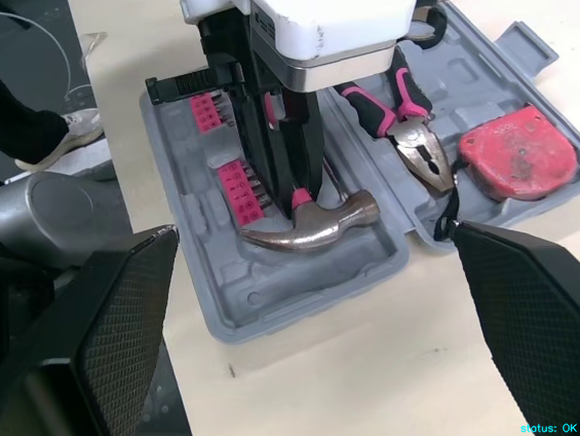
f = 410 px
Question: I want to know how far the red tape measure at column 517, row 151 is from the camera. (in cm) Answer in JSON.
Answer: {"estimate_cm": 23.8}

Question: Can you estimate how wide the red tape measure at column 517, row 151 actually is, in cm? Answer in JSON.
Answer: {"estimate_cm": 5.8}

